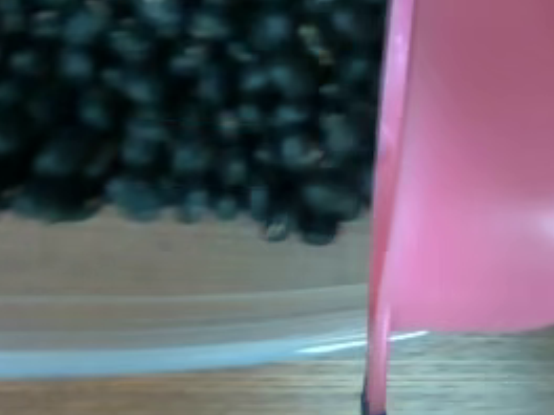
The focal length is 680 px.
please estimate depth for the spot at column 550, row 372 24.5 centimeters
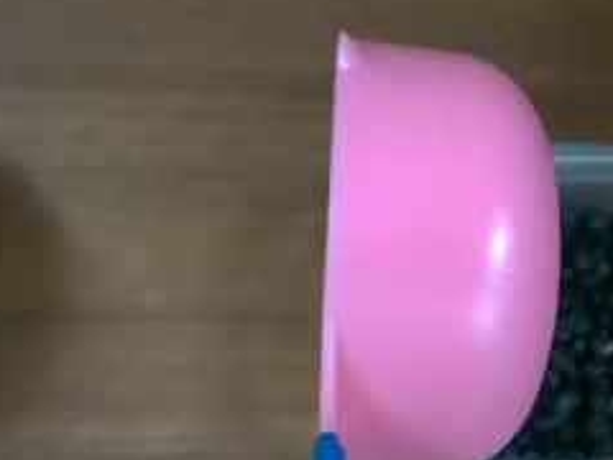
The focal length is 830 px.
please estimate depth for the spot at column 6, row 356 32.8 centimeters
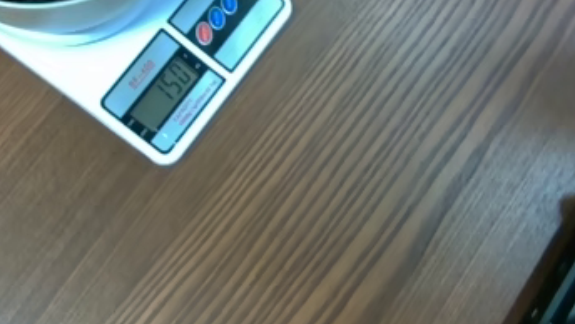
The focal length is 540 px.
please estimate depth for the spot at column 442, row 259 39.1 centimeters
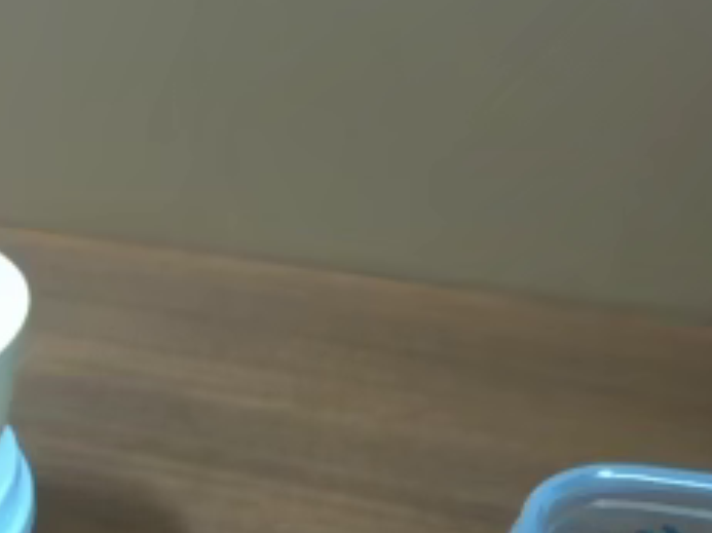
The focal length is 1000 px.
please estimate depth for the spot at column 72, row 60 62.2 centimeters
